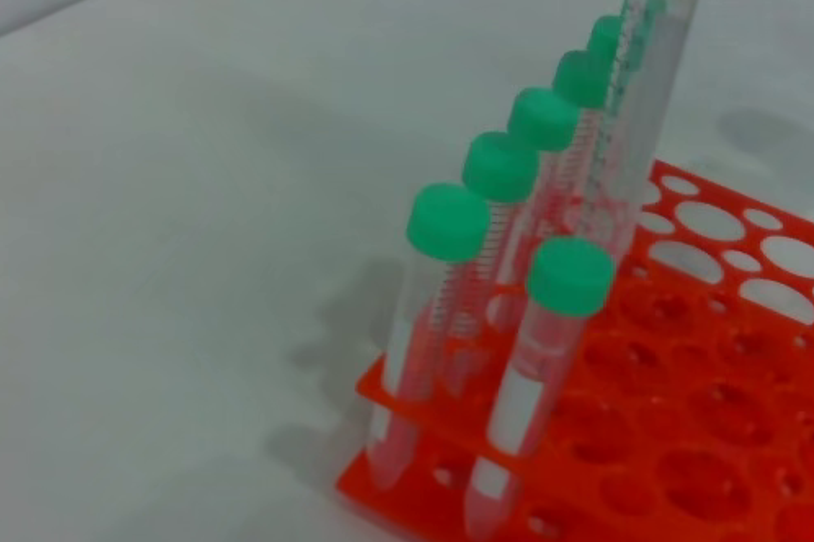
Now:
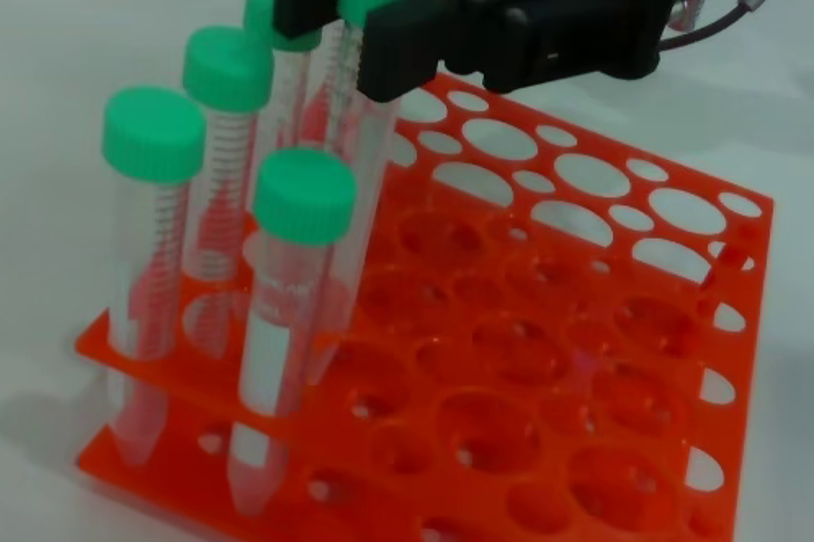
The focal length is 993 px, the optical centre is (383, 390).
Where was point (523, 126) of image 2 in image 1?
[732, 209]
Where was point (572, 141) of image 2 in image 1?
[778, 224]
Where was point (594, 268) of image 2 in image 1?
[795, 343]
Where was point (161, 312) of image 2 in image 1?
[428, 363]
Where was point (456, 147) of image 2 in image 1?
[669, 227]
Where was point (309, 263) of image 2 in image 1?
[567, 330]
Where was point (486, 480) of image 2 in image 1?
[700, 526]
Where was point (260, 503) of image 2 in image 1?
[490, 531]
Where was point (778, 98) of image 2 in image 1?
out of view
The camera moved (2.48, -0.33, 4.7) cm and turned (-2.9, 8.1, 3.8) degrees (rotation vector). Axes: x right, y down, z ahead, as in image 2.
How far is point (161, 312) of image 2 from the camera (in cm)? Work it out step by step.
Same point in image 1: (428, 363)
Lens distortion: small
Corrected for the turn = (428, 363) rotated by (2.9, -8.1, -3.8) degrees = (284, 314)
Shift in x = 284 - 161 = 123 px
Pixels from centre = 284 - 383 = -99 px
Depth = (focal length * move right - pixels from centre * move ahead) / shift = (993 * 2.48 - (-99) * 4.7) / 123 = (2462.64 - (-465.3)) / 123 = 2927.94 / 123 = 23.8 cm
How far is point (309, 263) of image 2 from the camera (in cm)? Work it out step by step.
Same point in image 1: (567, 330)
Lens distortion: small
Corrected for the turn = (567, 330) rotated by (2.9, -8.1, -3.8) degrees = (419, 273)
Shift in x = 419 - 309 = 110 px
Pixels from centre = 419 - 383 = 36 px
Depth = (focal length * move right - pixels from centre * move ahead) / shift = (993 * 2.48 - 36 * 4.7) / 110 = (2462.64 - 169.2) / 110 = 2293.44 / 110 = 20.8 cm
